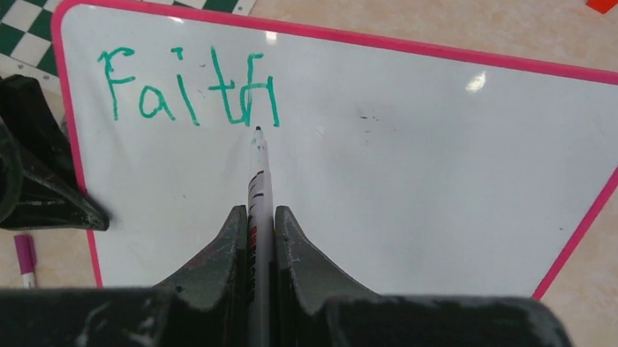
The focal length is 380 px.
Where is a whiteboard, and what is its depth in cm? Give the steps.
Location: (453, 153)
Endpoints: (71, 136), (599, 209)
Size in the image = √((599 − 71)² + (209 − 136)²) = 533 px
Physical size ≈ 34.4 cm
Depth = focal length × physical size / size in the image = 380 × 34.4 / 533 = 24.5 cm
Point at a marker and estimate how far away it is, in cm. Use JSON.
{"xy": [24, 241], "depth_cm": 38.8}
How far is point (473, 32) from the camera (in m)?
0.46
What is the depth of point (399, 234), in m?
0.26
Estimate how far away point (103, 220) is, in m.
0.29
